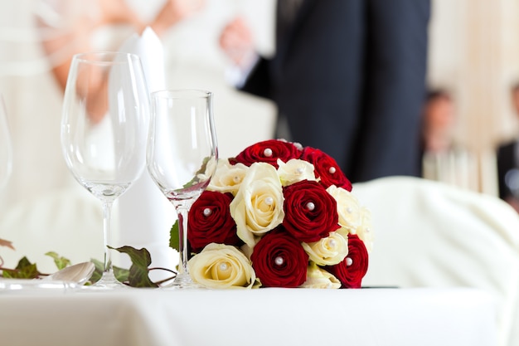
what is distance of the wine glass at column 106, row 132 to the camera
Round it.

About 1.16 m

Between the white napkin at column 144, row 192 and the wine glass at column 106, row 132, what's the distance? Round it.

About 0.17 m

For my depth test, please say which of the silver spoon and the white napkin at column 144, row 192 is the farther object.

The white napkin

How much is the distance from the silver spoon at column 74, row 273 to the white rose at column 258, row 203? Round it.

About 0.18 m

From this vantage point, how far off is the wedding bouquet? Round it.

About 1.16 m

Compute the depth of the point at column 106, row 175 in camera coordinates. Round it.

About 1.16 m

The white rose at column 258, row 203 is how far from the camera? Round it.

About 1.16 m

